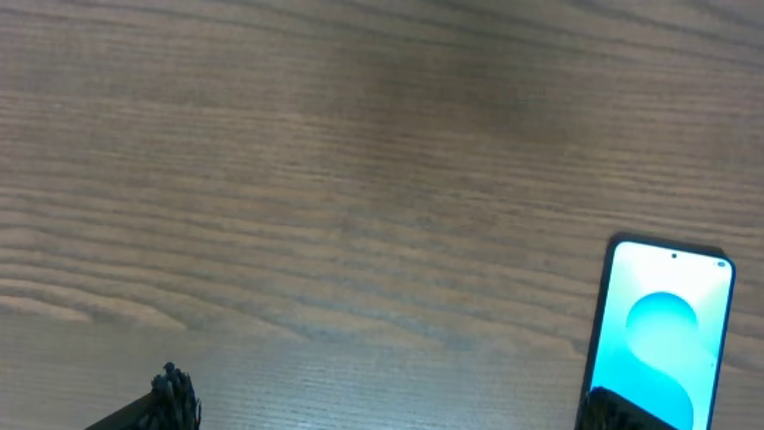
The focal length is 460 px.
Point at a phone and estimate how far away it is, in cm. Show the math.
Location: (667, 286)
Endpoints: (594, 325), (722, 347)
Span in the image = sqrt((722 - 594)^2 + (347 - 325)^2) = 130 px
True span: about 7.6 cm
Distance from the camera = focal length * true span / span in the image = 460 * 7.6 / 130 = 26.9 cm
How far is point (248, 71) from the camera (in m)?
0.290
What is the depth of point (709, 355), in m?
0.272
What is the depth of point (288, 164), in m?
0.288
